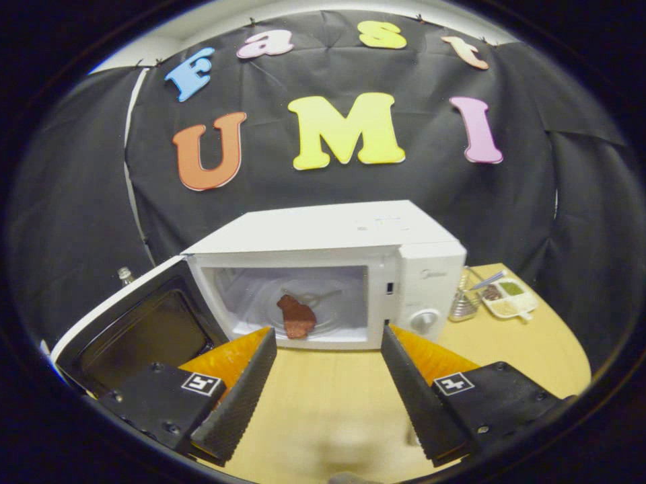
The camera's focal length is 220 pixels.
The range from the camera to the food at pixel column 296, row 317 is 16 in.
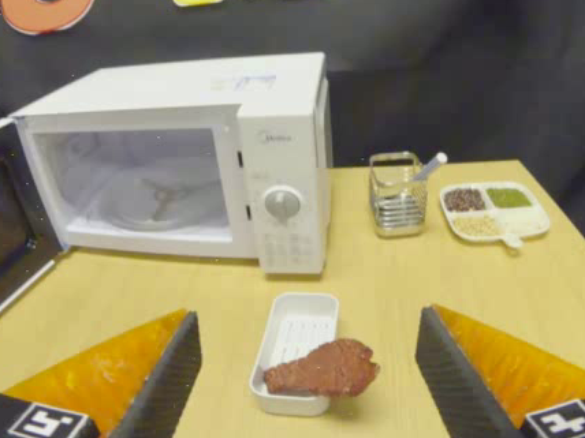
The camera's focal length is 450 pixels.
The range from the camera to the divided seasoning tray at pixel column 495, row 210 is 26 in.
